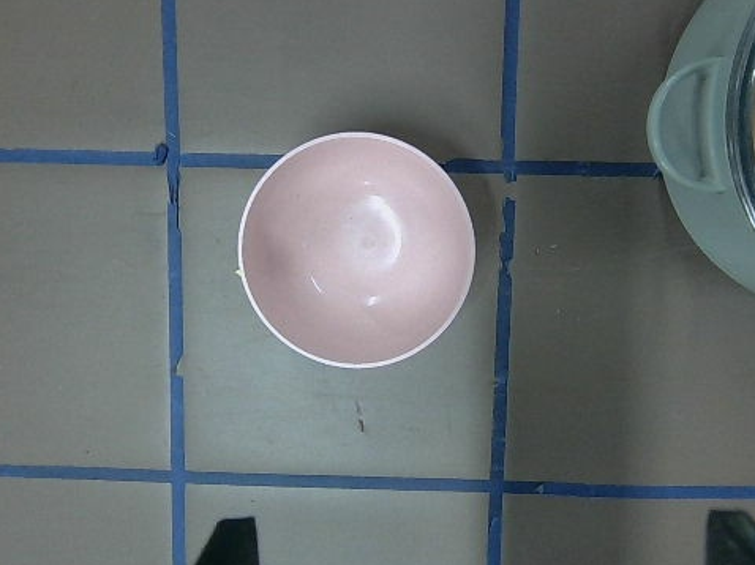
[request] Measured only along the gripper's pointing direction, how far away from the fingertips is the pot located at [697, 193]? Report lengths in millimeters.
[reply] 282 millimeters.
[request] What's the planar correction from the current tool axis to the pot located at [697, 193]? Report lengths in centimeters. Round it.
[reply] 15 centimeters to the right, then 8 centimeters up.
